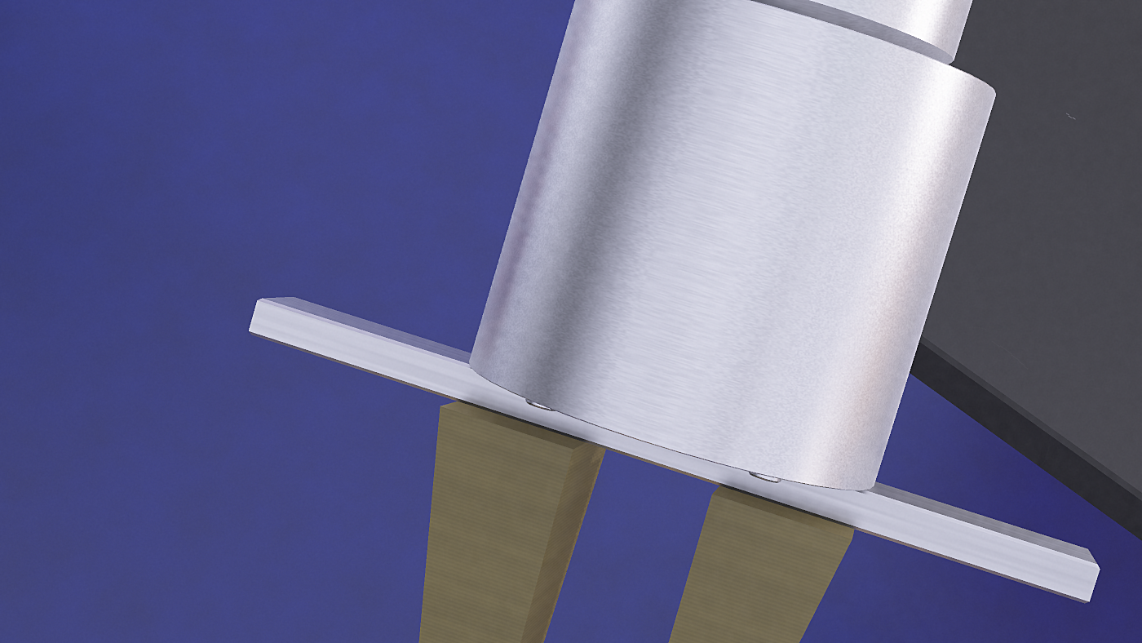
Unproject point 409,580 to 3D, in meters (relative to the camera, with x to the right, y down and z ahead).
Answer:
(-0.145, 0.234, 1.707)

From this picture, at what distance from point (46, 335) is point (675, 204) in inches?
64.37

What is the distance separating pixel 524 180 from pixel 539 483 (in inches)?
1.78

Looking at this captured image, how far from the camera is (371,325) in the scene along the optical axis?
303 mm

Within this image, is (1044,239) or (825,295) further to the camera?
(1044,239)

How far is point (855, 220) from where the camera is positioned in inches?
10.24

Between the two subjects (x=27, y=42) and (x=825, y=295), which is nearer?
(x=825, y=295)

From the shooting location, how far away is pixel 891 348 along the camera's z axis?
0.889ft

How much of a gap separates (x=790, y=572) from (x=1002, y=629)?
151.5cm

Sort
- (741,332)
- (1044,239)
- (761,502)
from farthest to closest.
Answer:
1. (1044,239)
2. (761,502)
3. (741,332)

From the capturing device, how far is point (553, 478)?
10.93 inches

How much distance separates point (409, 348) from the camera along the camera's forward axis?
29.1cm

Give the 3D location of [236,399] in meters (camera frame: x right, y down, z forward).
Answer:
(-0.316, 0.074, 1.789)

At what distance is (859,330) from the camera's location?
265 millimetres

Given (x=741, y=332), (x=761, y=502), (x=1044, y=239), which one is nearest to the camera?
(x=741, y=332)

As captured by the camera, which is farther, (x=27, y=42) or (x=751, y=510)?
(x=27, y=42)

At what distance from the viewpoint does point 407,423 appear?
5.867 ft

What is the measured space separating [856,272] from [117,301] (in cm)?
164.4

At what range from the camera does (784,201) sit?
0.257 metres

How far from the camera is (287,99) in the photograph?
1973mm

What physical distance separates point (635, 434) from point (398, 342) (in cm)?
4.9

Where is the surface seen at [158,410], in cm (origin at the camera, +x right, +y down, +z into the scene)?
(-38.7, 8.4, 177.7)

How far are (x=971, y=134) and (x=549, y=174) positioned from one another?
0.201 feet
